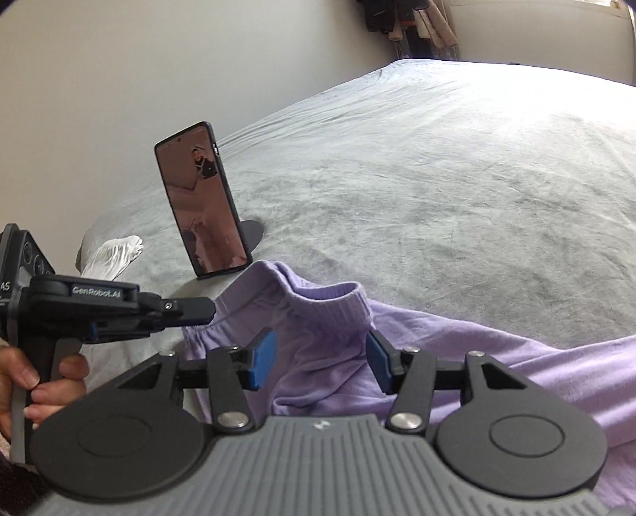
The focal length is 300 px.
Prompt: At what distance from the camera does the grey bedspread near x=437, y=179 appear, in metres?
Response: approx. 0.324 metres

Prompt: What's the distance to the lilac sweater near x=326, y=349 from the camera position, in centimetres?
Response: approx. 16.9 centimetres

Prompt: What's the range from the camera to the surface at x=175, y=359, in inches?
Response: approx. 3.2 inches

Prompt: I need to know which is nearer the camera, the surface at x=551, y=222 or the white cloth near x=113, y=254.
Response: the surface at x=551, y=222

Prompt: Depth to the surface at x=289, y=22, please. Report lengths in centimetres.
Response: approx. 142.4 centimetres

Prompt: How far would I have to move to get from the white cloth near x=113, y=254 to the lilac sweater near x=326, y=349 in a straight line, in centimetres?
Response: approx. 48.2 centimetres

